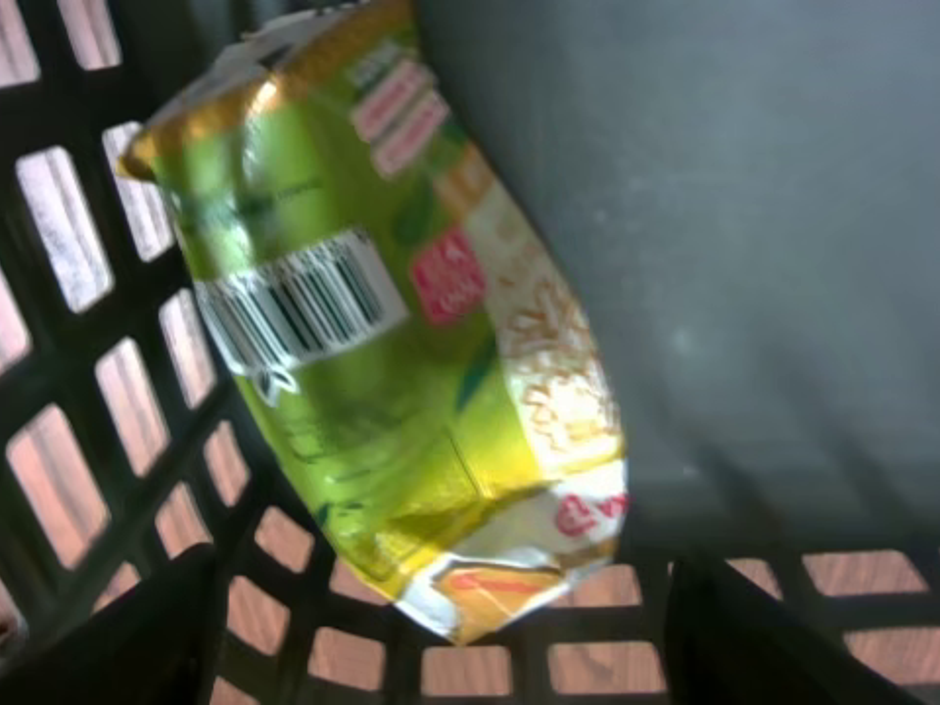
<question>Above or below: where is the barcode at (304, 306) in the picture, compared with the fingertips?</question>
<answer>In the picture, the barcode at (304, 306) is above the fingertips.</answer>
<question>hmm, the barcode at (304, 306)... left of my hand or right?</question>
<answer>My answer: left.</answer>
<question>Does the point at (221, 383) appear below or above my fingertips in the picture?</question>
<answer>In the picture, the point at (221, 383) is above the fingertips.</answer>
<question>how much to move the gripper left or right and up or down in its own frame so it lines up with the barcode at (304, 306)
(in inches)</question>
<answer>Move the gripper 0.8 inches to the left and 1.4 inches up.</answer>
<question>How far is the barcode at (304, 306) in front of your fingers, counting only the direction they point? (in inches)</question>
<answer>Approx. 0.9 inches.</answer>
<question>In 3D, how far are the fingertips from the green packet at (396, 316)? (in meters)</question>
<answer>About 0.043 meters.</answer>
